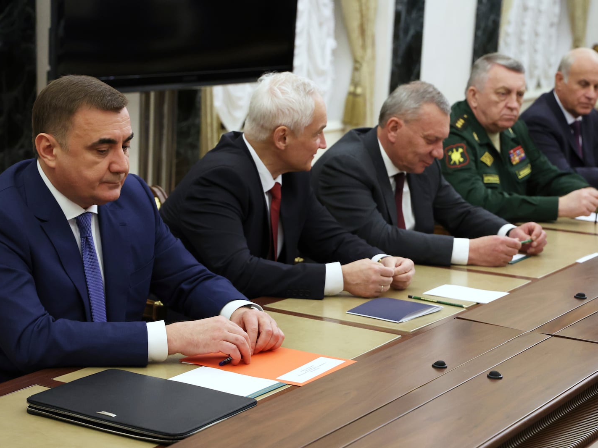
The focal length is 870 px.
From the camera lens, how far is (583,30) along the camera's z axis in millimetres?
11758

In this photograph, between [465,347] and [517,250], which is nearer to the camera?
[465,347]

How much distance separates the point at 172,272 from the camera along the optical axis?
2.50 m

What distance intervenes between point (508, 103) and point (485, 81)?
7.3 inches

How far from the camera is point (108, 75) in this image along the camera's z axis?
13.8 ft

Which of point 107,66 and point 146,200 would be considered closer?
point 146,200

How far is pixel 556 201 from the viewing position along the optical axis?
426cm

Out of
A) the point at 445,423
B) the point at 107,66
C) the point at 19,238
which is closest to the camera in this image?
the point at 445,423

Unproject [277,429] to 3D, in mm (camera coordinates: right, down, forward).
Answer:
(-41, 390, 1659)

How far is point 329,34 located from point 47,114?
5.10 meters

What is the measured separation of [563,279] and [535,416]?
1340mm

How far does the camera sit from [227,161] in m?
2.98

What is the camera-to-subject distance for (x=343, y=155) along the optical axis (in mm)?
3603

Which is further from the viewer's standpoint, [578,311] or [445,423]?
[578,311]

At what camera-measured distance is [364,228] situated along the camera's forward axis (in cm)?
347

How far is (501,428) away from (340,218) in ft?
6.16

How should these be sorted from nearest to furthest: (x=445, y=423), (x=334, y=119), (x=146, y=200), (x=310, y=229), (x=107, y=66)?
(x=445, y=423) → (x=146, y=200) → (x=310, y=229) → (x=107, y=66) → (x=334, y=119)

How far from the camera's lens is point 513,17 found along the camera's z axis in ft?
32.8

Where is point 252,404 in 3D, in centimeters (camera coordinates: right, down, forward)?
(-9, 37, 179)

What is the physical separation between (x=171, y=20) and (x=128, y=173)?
242cm

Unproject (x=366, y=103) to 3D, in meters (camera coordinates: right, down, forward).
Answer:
(0.55, -0.98, 7.12)

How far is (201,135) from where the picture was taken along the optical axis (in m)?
5.65

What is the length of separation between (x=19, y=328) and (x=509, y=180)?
3.32m
